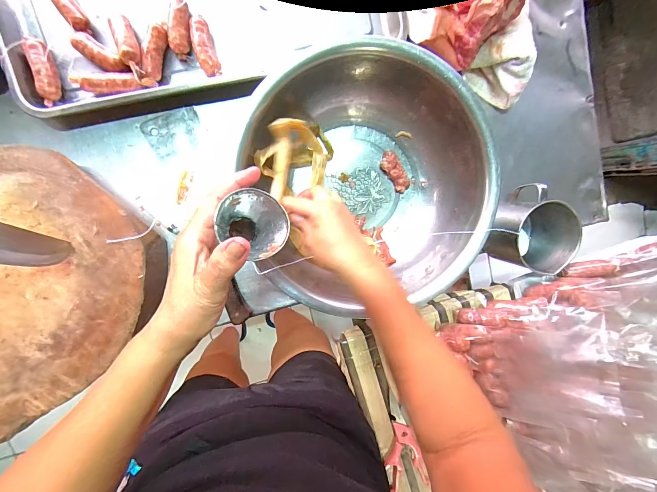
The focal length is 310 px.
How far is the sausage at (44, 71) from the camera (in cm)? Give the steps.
Endpoints: (27, 37), (51, 106)
Physical span: about 10.7 cm
Apparent span = sqrt((51 - 27)^2 + (106 - 37)^2) = 73 px
Distance from the camera = focal length * physical span / apparent span = 310 * 10.7 / 73 = 45.4 cm
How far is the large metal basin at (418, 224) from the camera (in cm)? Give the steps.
Endpoints: (363, 35), (363, 317)
Physical span: about 44.8 cm
Apparent span = 317 - 35 = 282 px
Distance from the camera = focal length * physical span / apparent span = 310 * 44.8 / 282 = 49.2 cm
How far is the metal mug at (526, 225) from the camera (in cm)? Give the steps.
Endpoints: (497, 212), (580, 244)
Physical span: about 16.2 cm
Apparent span = sqrt((580 - 497)^2 + (244 - 212)^2) = 89 px
Distance from the camera = focal length * physical span / apparent span = 310 * 16.2 / 89 = 56.4 cm
